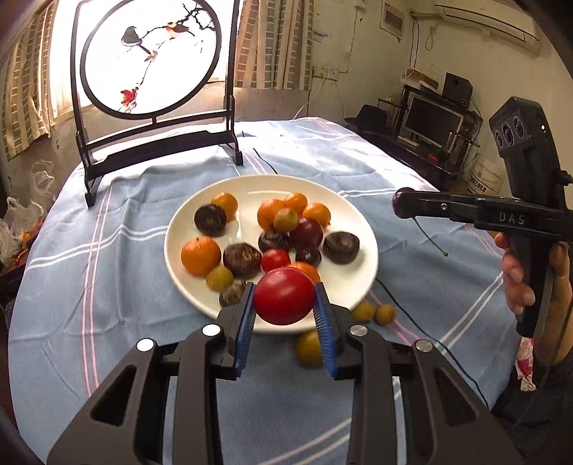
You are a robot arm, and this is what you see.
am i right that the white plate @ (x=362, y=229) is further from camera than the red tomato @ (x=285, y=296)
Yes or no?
yes
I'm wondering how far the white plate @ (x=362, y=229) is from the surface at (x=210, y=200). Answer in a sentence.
I'd say 217 mm.
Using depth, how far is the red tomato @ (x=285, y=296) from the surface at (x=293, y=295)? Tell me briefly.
Estimated: 4 mm.
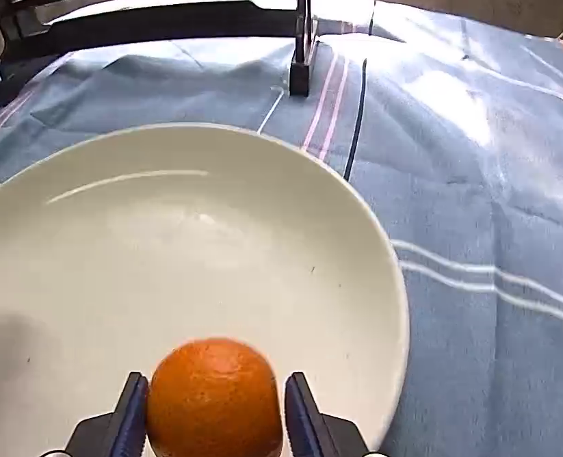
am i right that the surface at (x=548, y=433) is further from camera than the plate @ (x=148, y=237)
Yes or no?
no
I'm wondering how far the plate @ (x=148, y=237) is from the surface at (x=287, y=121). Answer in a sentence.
I'd say 159 mm.
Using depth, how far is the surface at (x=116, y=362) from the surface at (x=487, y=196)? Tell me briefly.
Estimated: 247 mm.
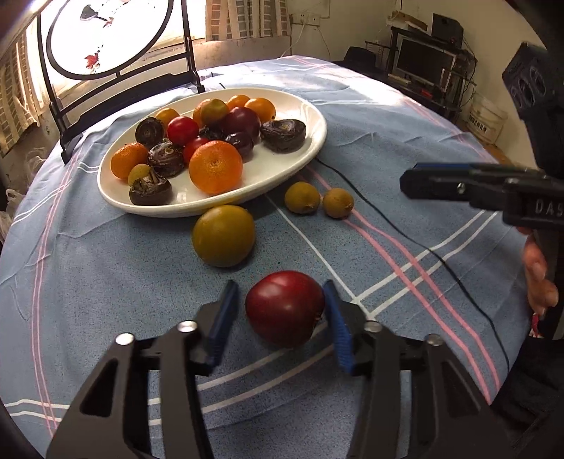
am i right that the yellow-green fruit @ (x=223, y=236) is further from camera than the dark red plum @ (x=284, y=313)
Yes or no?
yes
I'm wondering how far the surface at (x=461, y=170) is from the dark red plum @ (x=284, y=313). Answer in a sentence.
I'd say 123 mm.
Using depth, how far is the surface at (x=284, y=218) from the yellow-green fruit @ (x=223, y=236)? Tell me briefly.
Estimated: 58 mm.
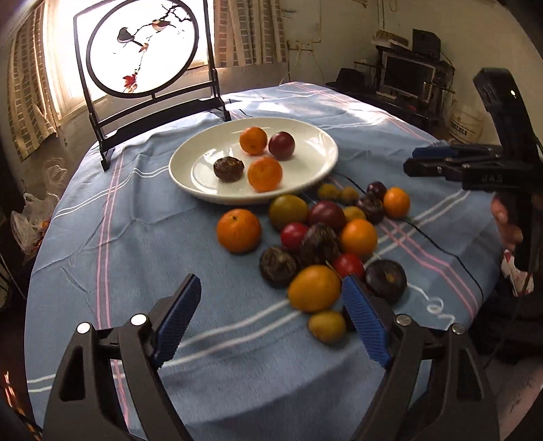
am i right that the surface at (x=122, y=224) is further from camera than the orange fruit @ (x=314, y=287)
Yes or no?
yes
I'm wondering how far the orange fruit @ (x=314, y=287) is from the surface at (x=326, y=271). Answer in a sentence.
I'd say 17 mm.
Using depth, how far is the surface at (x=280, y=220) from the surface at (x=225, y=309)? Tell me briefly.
Estimated: 100 mm.
